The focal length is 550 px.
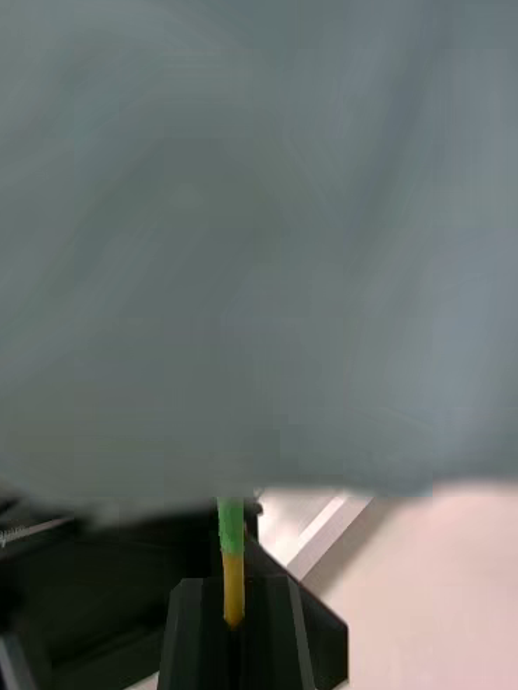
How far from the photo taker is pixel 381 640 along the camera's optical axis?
41.1cm

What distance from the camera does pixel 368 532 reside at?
1.587 ft

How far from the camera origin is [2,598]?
15.9 centimetres

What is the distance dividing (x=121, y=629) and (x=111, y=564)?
0.077ft

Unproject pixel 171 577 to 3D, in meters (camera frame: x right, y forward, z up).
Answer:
(-0.030, 0.189, -0.079)

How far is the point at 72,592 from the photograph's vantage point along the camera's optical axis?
170 mm

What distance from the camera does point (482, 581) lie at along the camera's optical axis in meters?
0.399

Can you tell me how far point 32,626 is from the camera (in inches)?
6.48

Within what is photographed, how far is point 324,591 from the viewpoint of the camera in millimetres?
467

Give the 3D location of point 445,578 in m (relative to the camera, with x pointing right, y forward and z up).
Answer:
(0.136, 0.416, -0.170)

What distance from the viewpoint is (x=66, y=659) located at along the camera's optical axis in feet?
0.571

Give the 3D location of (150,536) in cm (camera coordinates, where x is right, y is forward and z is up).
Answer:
(-3.6, 18.3, -6.4)

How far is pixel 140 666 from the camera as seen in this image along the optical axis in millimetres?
185

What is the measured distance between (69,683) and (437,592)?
0.312 meters
